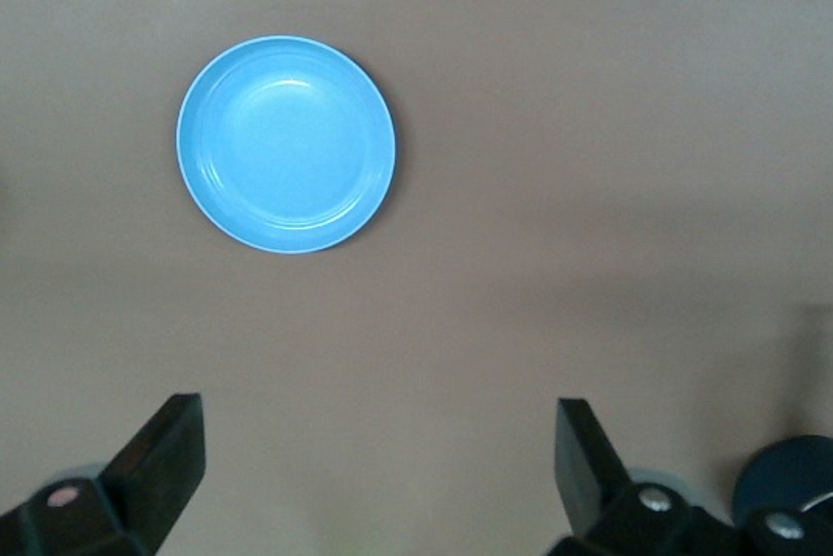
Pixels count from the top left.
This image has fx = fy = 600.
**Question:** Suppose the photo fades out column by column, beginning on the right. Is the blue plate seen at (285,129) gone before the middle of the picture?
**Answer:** no

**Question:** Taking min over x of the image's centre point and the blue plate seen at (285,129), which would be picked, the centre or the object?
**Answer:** the object

